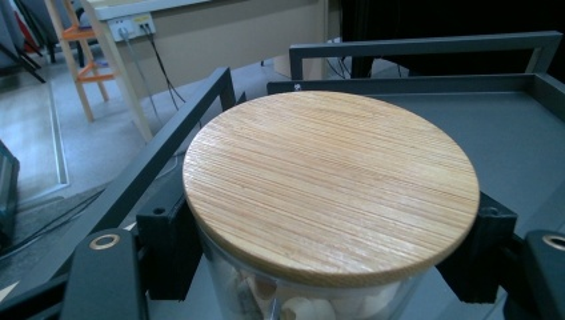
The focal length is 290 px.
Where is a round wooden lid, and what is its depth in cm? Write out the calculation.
Location: (331, 183)
Endpoints: (185, 190), (479, 190)
Apparent span = 479 − 185 = 294 px
Actual span ≈ 6.7 cm
Distance from the camera = focal length × actual span ÷ apparent span = 290 × 6.7 ÷ 294 = 6.6 cm
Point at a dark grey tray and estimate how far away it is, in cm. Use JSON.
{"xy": [507, 134], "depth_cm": 22.2}
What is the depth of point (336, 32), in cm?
173.6
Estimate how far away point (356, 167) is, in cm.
7.2
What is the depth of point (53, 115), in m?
2.177
